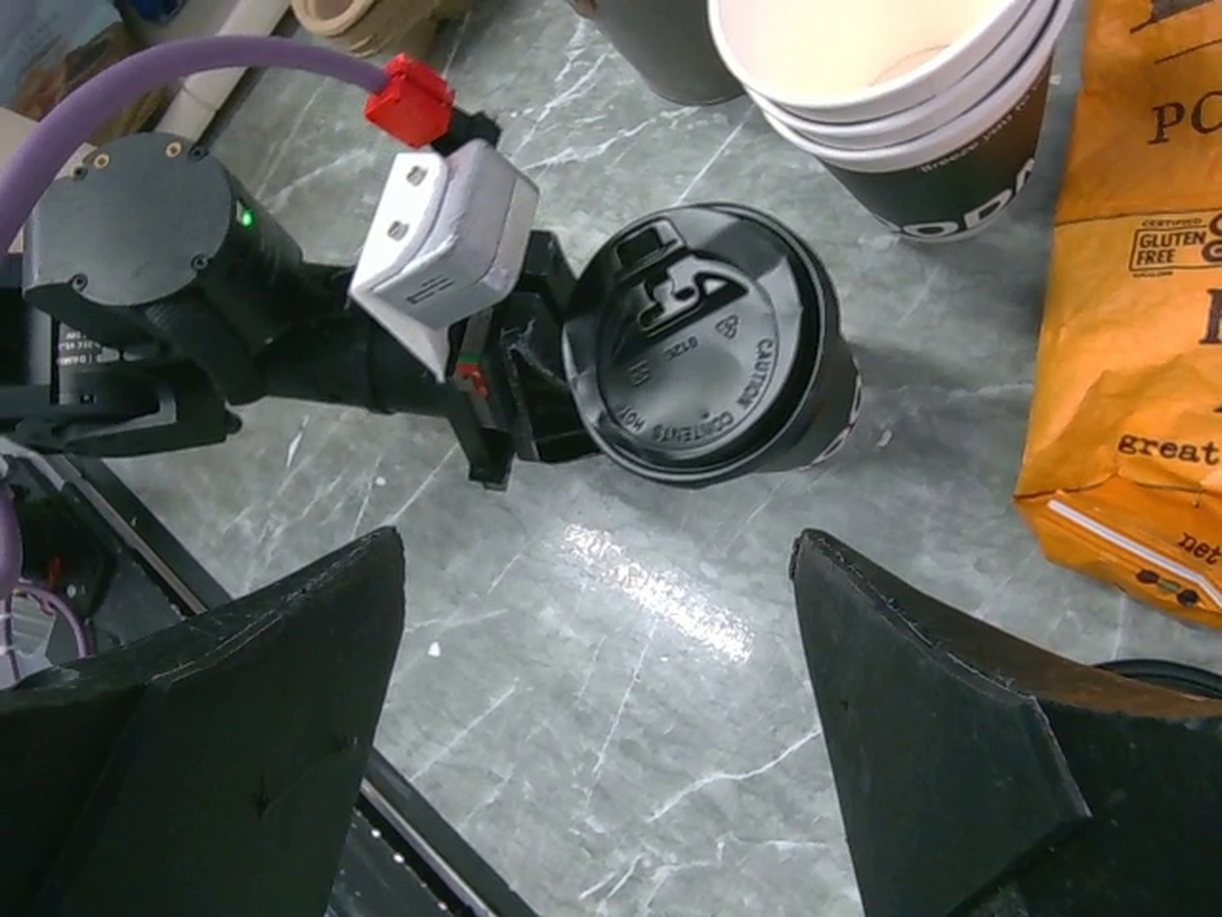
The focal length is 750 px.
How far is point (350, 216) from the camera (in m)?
0.492
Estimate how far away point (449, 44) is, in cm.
46.1
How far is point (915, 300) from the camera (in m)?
0.307
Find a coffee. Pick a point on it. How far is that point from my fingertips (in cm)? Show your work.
Where the fingertips would meet: at (598, 547), depth ~ 14.9 cm
Coffee: at (707, 344), depth ~ 20.4 cm
Ahead = object depth - fingertip depth = 20.4 - 14.9 = 5.5 cm
Right of the fingertips ~ 2.8 cm
Down from the fingertips ~ -4.8 cm
Straight-line distance = sqrt(ahead**2 + right**2 + down**2) = sqrt(5.5**2 + 2.8**2 + (-4.8)**2) = 7.8 cm
